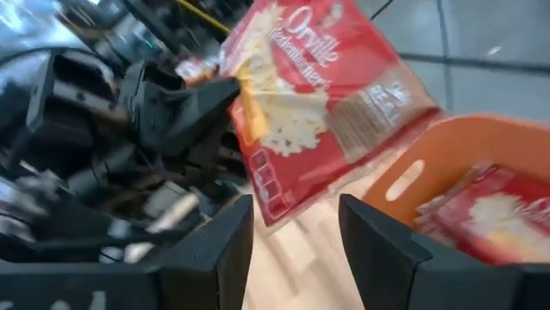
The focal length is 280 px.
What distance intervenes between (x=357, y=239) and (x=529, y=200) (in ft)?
0.890

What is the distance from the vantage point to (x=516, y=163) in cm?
28.4

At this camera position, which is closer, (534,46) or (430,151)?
(430,151)

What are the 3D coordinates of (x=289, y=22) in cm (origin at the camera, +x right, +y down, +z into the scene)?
(1.0, -8.1, 16.9)

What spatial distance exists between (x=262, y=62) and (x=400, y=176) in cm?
23.6

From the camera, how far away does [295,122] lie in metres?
0.153

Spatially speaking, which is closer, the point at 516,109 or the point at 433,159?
the point at 433,159

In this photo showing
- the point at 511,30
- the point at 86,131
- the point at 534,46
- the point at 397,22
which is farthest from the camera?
the point at 397,22

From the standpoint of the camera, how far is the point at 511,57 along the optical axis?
1.527m

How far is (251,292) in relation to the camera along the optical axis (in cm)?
47.4

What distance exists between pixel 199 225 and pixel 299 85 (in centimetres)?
62.3

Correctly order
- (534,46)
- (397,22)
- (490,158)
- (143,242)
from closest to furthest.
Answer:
1. (490,158)
2. (143,242)
3. (534,46)
4. (397,22)

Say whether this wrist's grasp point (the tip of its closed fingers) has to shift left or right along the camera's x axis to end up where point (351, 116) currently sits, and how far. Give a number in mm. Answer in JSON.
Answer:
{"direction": "right", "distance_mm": 27}

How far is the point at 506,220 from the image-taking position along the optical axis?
9.87 inches

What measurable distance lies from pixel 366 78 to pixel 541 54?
1931 millimetres

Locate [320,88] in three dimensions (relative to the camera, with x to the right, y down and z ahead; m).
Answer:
(0.025, -0.035, 0.144)

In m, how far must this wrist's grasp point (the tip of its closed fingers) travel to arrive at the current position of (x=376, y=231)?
0.038

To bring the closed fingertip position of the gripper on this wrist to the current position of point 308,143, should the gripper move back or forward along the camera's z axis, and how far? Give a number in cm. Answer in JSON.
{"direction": "forward", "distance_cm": 3.6}

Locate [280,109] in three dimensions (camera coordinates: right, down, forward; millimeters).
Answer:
(5, -27, 161)

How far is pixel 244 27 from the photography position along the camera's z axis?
0.665 feet

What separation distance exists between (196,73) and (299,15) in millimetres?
965

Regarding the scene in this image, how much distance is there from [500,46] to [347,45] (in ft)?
6.779

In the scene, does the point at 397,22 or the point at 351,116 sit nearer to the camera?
the point at 351,116

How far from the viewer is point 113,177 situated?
235 mm

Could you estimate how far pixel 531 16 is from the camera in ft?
5.343

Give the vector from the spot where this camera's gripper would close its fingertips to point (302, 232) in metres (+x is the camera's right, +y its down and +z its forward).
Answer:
(0.042, 0.114, 0.382)

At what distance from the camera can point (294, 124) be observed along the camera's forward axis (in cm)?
15.3
